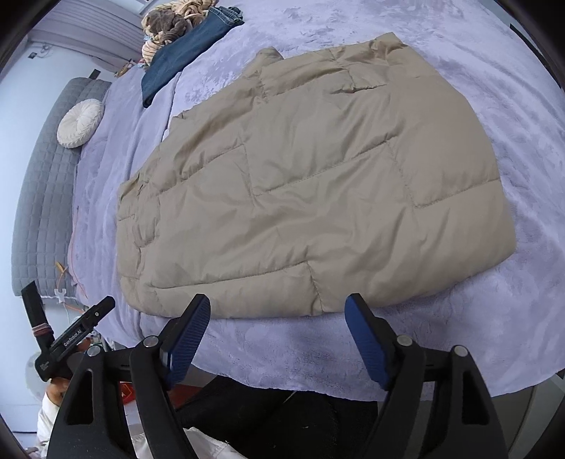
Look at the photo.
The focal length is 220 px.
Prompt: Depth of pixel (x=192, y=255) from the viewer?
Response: 20 centimetres.

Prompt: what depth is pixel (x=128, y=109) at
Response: 60 centimetres.

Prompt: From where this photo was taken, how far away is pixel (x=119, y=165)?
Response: 54 centimetres.

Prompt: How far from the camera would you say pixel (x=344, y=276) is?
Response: 13 centimetres.

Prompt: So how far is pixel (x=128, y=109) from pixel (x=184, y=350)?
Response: 96 centimetres.

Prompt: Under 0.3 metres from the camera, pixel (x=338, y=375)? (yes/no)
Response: Yes.

